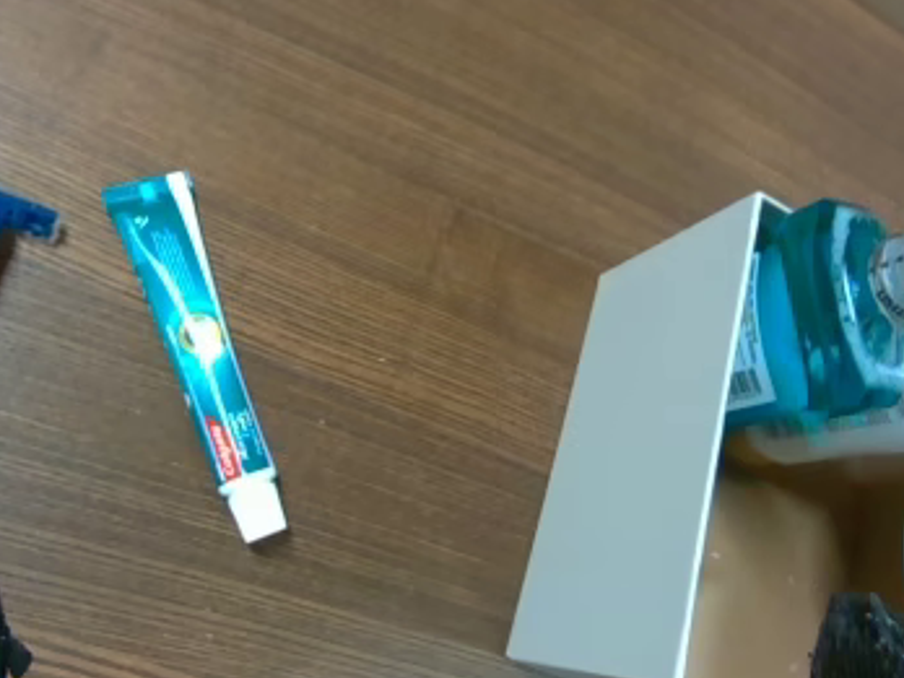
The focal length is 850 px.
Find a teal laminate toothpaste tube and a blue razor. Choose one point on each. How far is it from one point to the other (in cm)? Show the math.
Teal laminate toothpaste tube: at (149, 203), depth ≈ 31.9 cm
Blue razor: at (6, 214), depth ≈ 29.6 cm
Difference across the image ≈ 4.4 cm
Depth difference = 31.9 − 29.6 = 2.3 cm
Distance = √(difference across the image² + depth difference²) = √(4.4² + 2.3²) = 5.0 cm
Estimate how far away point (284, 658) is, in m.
0.306
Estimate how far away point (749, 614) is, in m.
0.393
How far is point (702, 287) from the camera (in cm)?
32.3
